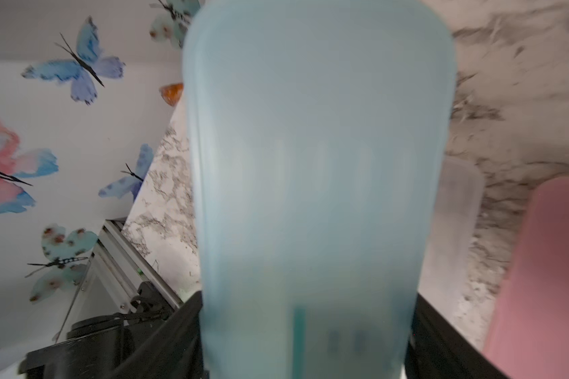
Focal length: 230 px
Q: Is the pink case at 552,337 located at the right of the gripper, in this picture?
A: Yes
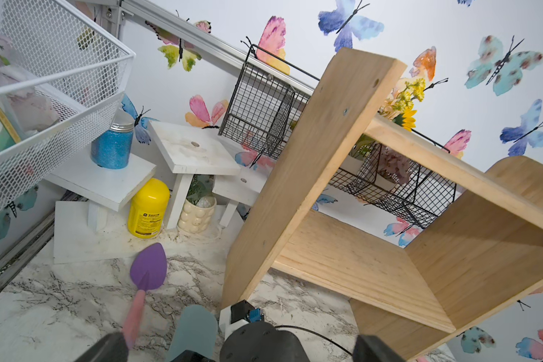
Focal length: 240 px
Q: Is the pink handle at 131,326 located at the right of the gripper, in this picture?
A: No
